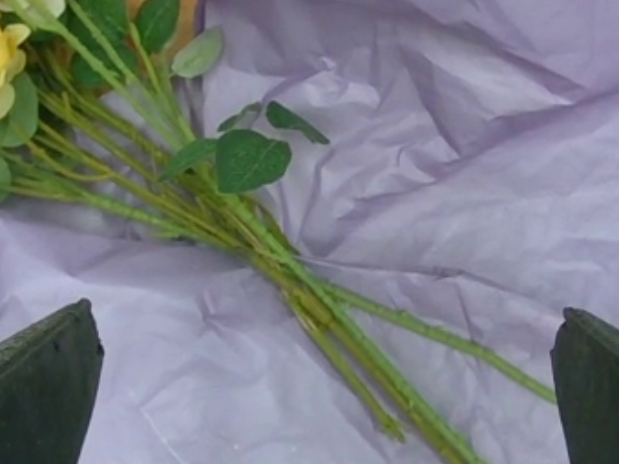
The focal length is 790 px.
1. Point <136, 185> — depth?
37.5 cm
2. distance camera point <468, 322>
36.1 cm
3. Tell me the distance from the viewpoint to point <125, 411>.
34.5 cm
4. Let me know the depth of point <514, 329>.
35.6 cm
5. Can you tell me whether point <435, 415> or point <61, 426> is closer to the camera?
Point <61, 426>
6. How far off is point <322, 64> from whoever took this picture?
36.1 cm
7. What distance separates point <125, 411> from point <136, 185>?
10.5 cm
